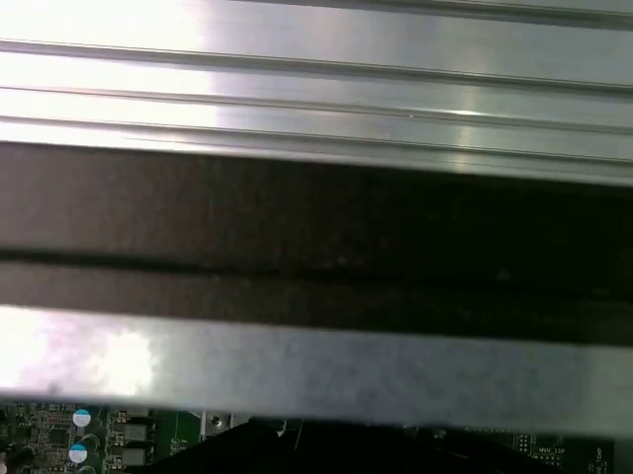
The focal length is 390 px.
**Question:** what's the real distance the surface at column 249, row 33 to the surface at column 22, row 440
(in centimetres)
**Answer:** 22.2 centimetres

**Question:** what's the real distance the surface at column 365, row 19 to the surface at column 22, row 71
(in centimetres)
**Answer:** 17.8 centimetres

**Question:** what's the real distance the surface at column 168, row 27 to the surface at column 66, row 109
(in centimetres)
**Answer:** 6.8 centimetres

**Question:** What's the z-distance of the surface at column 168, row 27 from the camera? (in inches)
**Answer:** 7.9 inches from the camera.

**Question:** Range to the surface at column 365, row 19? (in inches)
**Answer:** It's 7.9 inches away.

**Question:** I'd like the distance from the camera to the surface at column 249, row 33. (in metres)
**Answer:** The surface at column 249, row 33 sits about 0.201 metres away.

